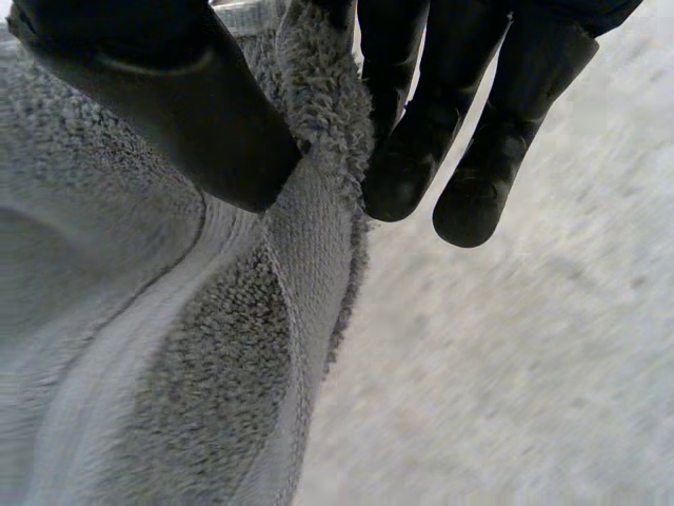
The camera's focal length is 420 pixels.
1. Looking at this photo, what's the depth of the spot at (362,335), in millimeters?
576 millimeters
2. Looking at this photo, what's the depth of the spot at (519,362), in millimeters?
503 millimeters
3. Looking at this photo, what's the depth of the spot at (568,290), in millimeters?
506 millimeters
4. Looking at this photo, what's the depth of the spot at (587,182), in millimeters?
530 millimeters
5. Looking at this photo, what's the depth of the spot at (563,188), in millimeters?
538 millimeters
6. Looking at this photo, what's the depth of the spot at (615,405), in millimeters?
457 millimeters
